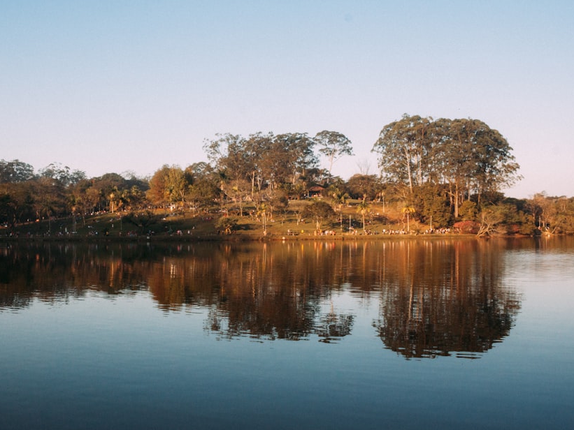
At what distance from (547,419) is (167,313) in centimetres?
1471

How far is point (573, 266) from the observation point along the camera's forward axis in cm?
4044

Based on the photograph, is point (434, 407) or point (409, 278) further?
point (409, 278)

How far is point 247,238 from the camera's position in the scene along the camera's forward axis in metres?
79.2

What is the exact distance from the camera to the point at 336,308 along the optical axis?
72.9ft

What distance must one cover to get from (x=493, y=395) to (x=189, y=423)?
6629 millimetres

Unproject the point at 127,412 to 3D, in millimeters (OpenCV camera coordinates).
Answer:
(-3228, 4005, 10678)

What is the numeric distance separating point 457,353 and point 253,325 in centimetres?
706

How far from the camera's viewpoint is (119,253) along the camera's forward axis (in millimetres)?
56508

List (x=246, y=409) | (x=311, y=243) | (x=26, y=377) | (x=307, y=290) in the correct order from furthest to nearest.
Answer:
(x=311, y=243)
(x=307, y=290)
(x=26, y=377)
(x=246, y=409)

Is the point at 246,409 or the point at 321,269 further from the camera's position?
the point at 321,269

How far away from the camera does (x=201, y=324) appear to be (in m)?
19.0

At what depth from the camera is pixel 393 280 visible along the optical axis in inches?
1241

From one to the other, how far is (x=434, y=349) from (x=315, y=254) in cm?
3696

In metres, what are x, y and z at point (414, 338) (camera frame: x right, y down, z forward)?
(4.00, 3.91, 16.77)

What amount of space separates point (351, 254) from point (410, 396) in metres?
40.9

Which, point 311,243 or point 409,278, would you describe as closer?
point 409,278

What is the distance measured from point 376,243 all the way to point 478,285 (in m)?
41.7

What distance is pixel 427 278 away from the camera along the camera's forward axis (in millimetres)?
32379

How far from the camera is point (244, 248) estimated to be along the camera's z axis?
63627mm

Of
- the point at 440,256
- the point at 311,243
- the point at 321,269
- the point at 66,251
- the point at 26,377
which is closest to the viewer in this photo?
the point at 26,377

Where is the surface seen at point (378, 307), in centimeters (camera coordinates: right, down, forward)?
(386, 392, 2246)

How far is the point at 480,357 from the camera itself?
1481 cm
